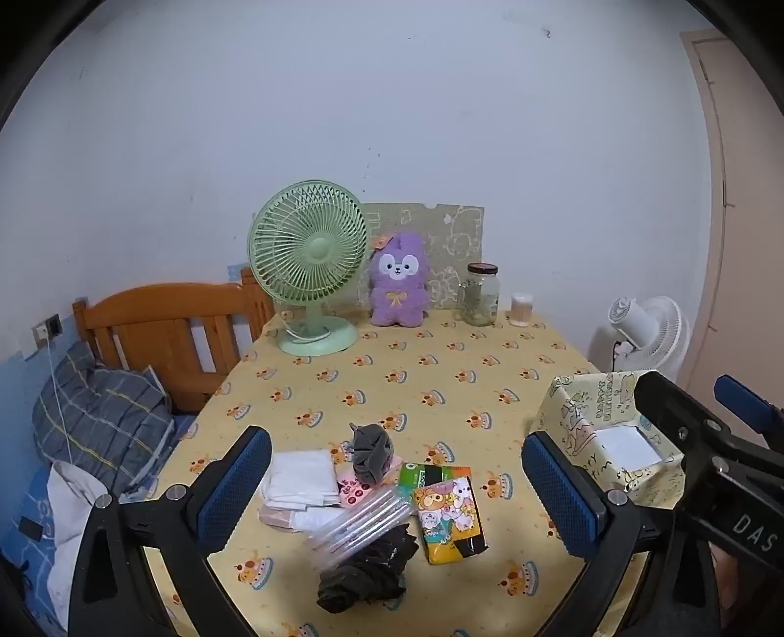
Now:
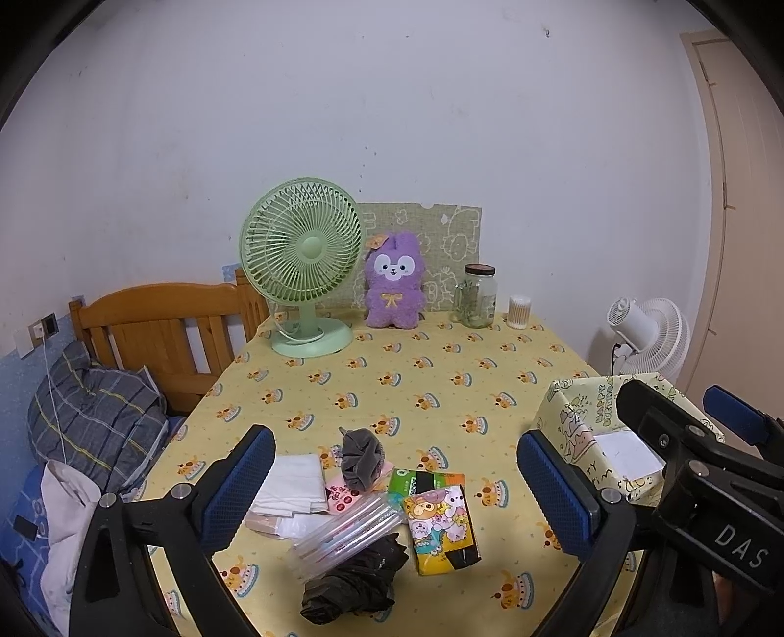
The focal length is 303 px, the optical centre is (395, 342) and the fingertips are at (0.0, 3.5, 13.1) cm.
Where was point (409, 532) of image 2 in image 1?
[419, 523]
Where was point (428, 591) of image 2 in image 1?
[438, 579]
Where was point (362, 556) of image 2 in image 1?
[375, 546]
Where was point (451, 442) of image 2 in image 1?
[457, 436]
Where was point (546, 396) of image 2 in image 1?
[548, 392]
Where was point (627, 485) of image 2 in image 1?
[626, 476]
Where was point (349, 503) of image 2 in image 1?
[360, 496]
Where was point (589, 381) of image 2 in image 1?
[589, 377]
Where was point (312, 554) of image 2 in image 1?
[326, 546]
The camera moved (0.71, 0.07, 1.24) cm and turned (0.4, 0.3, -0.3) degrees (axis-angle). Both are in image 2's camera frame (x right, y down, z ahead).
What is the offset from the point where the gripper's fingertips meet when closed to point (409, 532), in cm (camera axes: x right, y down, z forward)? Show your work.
Match in image 1: (419, 523)
Lens distortion: too large to triangulate
Depth by eye ≈ 23.7 cm
Right of the camera ≈ 1.3 cm
Down from the camera ≈ 17.4 cm
From the fingertips = (right, down, depth) − fingertips = (1.3, 17.4, 23.7) − (0.0, 3.5, 13.1) = (1.3, 13.9, 10.6) cm
If I closed now, would that point be between the fingertips? no
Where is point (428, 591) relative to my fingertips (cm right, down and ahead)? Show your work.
Match in image 1: (438, 579)
Lens distortion: too large to triangulate
Depth by eye ≈ 18.0 cm
Right of the camera ≈ 2.7 cm
Down from the camera ≈ 19.9 cm
From the fingertips = (right, down, depth) − fingertips = (2.7, 19.9, 18.0) − (0.0, 3.5, 13.1) = (2.7, 16.4, 4.9) cm
If I closed now, would that point be between the fingertips? no
